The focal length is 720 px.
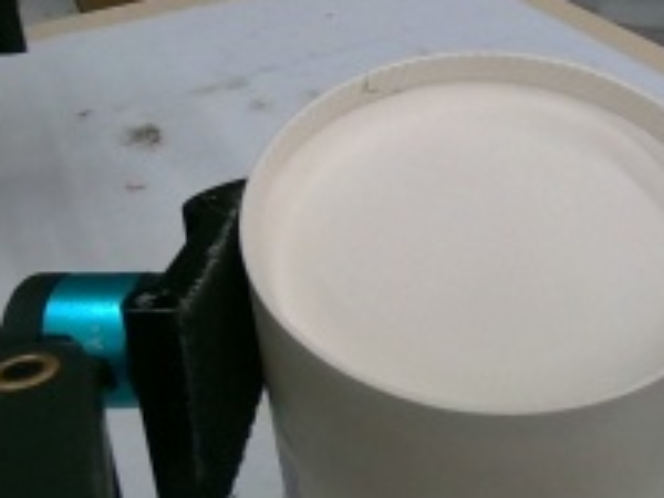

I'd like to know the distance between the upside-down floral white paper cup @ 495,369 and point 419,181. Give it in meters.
0.027 meters
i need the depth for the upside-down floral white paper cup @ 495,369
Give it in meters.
0.072 meters
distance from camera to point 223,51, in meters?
0.543 meters
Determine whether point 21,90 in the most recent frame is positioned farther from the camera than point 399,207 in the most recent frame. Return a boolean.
true
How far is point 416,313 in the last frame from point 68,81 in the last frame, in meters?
0.493 meters
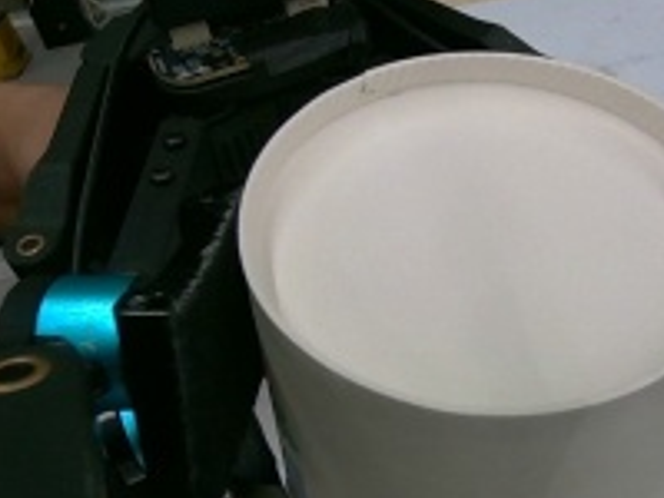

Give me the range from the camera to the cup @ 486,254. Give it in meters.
0.081 meters
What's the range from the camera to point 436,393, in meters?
0.071 meters
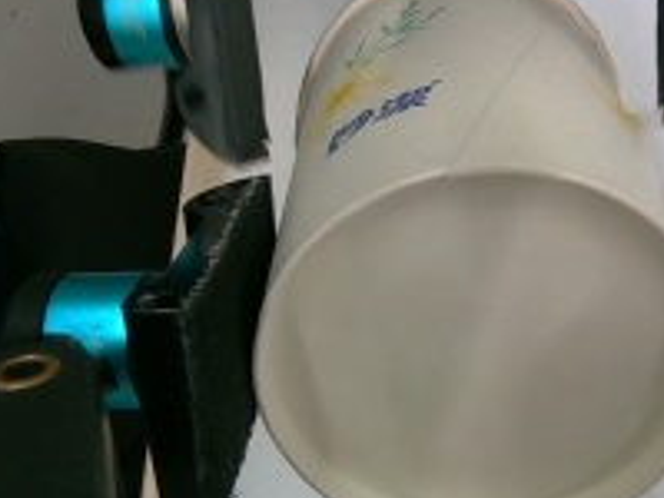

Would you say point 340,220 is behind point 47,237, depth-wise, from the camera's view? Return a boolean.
false
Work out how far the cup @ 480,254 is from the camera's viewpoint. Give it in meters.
0.074 meters
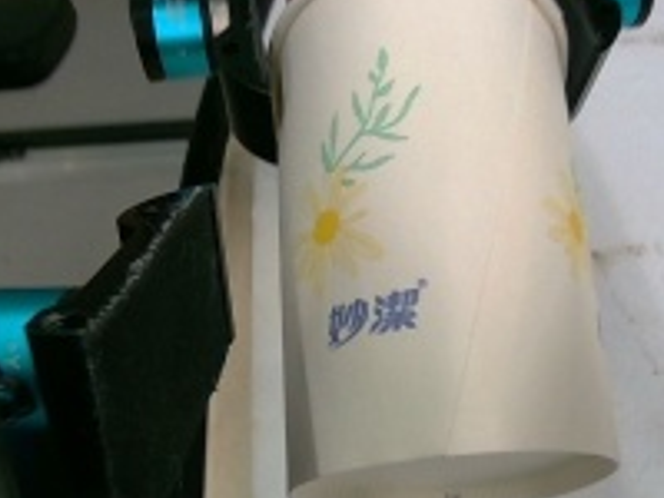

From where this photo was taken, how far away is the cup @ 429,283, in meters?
0.092 meters
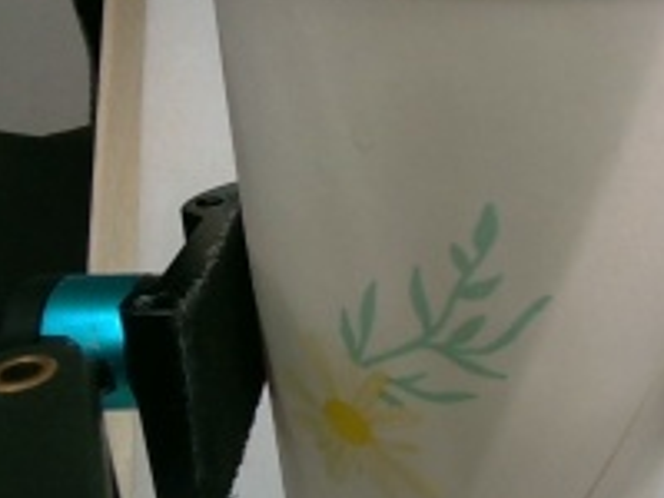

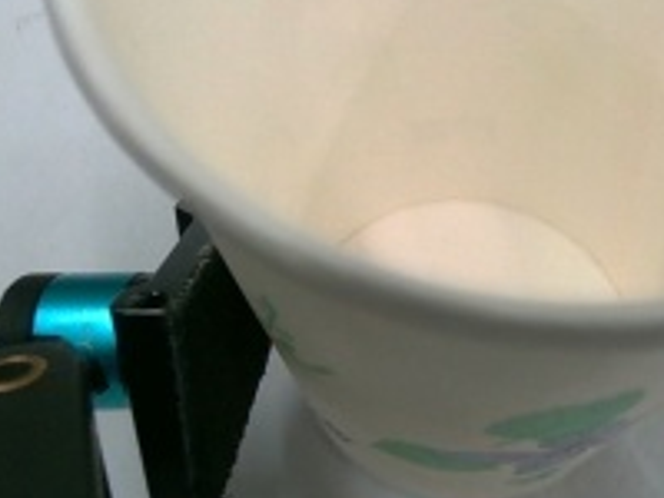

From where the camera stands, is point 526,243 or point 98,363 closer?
point 98,363
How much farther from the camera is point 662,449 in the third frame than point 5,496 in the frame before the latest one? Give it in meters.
0.025 meters
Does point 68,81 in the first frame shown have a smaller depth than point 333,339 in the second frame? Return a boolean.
false
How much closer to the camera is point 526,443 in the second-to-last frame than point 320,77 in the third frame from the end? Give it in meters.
0.039 meters
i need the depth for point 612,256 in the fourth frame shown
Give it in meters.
0.284 meters
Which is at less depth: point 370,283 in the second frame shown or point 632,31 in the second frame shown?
point 370,283 in the second frame shown
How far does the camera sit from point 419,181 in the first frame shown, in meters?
0.089 meters
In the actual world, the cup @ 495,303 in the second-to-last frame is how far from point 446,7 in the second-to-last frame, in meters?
0.027 meters
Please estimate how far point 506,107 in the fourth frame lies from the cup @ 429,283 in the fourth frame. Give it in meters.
0.030 meters
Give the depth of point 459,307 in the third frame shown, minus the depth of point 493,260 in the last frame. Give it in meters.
-0.030 meters
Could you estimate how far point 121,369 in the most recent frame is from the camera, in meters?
0.074 meters
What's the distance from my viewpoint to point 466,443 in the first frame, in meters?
0.069 meters
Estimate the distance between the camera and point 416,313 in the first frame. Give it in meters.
0.077 meters
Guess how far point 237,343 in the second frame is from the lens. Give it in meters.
0.089 meters
